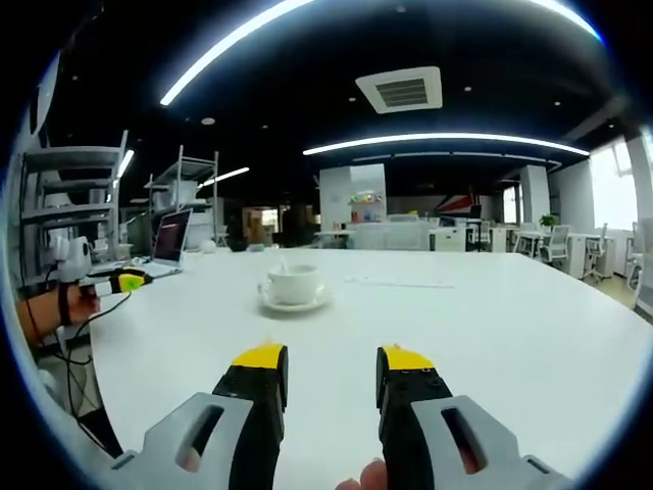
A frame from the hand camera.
Input: Is the white cup located at [296, 285]'s width under 0.2m?
[a] Yes [b] No
Output: a
Input: please estimate depth for the white cup located at [296, 285]
[a] 0.19m [b] 0.36m [c] 0.10m
Output: b
Input: Let me check the distance from the white cup located at [296, 285] to the white saucer located at [318, 300].
[a] 0.02m [b] 0.01m [c] 0.06m [d] 0.03m
Output: c
